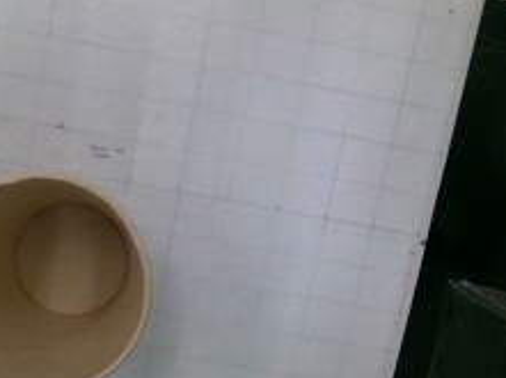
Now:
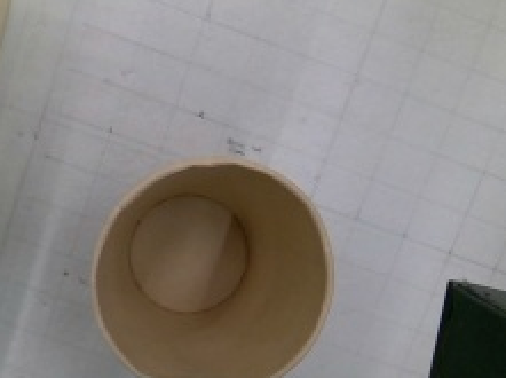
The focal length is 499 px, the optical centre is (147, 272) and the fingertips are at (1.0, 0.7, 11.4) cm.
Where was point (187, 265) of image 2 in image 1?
[72, 270]
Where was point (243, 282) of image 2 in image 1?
[128, 277]
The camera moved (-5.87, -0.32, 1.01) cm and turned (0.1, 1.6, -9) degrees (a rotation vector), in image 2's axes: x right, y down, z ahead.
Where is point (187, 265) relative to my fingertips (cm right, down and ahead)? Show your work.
Match in image 1: (72, 270)
Lens distortion: small
Corrected for the turn = (72, 270) rotated by (-0.1, -1.6, 9) degrees = (59, 258)
Disparity in x = 59 − 187 = -128 px
Pixels from centre = 59 − 147 = -88 px
Depth = (focal length × move right − pixels from centre × move ahead) ÷ disparity = (499 × (-5.87) − (-88) × 1.01) ÷ (-128) = (-2929.13 − (-88.88)) ÷ (-128) = -2840.25 ÷ (-128) = 22.2 cm
Right of the camera = (x − centre x) × depth ÷ focal length = (187 − 147) × 22.2 ÷ 499 = 1.8 cm
Down from the camera = (y − centre y) × depth ÷ focal length = (265 − 272) × 22.2 ÷ 499 = -0.3 cm
From the fingertips = (right, down, depth) − fingertips = (1.8, -0.3, 22.2) − (1.0, 0.7, 11.4) = (0.8, -1.0, 10.8) cm
Would the fingertips close on that exact spot? no
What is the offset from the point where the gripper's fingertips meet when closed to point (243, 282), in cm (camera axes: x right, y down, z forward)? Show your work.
Match in image 1: (128, 277)
Lens distortion: small
Corrected for the turn = (128, 277) rotated by (-0.1, -1.6, 9) degrees = (113, 274)
Disparity in x = 113 − 243 = -130 px
Pixels from centre = 113 − 147 = -34 px
Depth = (focal length × move right − pixels from centre × move ahead) ÷ disparity = (499 × (-5.87) − (-34) × 1.01) ÷ (-130) = (-2929.13 − (-34.34)) ÷ (-130) = -2894.79 ÷ (-130) = 22.3 cm
Right of the camera = (x − centre x) × depth ÷ focal length = (243 − 147) × 22.3 ÷ 499 = 4.3 cm
Down from the camera = (y − centre y) × depth ÷ focal length = (282 − 272) × 22.3 ÷ 499 = 0.4 cm
From the fingertips = (right, down, depth) − fingertips = (4.3, 0.4, 22.3) − (1.0, 0.7, 11.4) = (3.3, -0.3, 10.9) cm
Would the fingertips close on that exact spot? no
